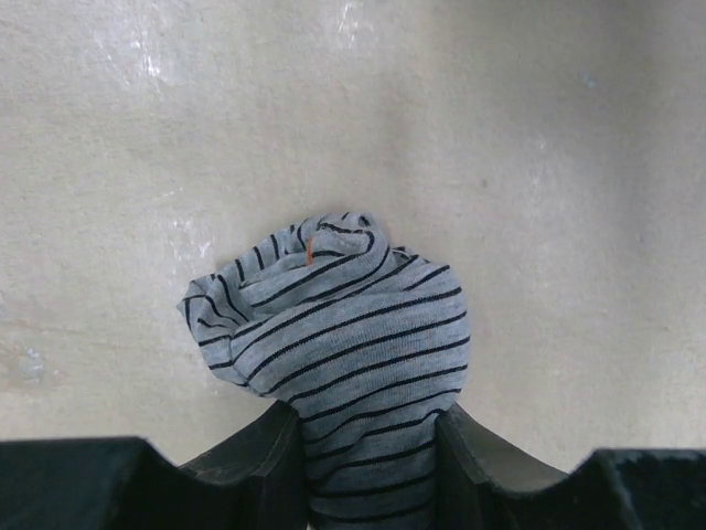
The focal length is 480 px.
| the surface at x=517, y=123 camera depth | 0.145 m |
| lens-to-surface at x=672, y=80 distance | 0.142 m |
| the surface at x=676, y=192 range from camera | 0.150 m |
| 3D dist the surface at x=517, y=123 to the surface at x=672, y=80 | 0.050 m |
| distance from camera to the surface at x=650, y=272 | 0.155 m |
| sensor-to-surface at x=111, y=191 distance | 0.148 m |
